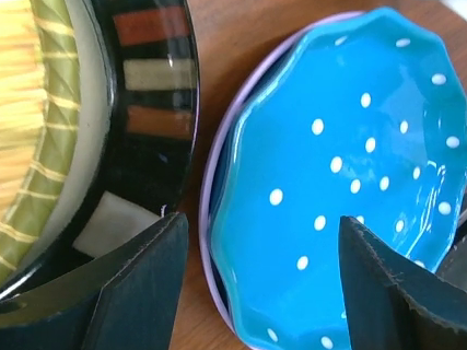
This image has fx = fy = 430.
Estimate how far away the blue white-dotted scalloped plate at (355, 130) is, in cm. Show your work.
True size ≈ 18.6 cm
Edges: (252, 346), (427, 31)
Size in pixels = √((427 − 252)² + (346 − 31)²) = 360 px
Distance from the camera = focal length × true size / size in pixels = 430 × 18.6 / 360 = 22.2 cm
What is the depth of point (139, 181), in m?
0.170
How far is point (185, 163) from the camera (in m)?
0.175
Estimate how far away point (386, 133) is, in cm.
25.3
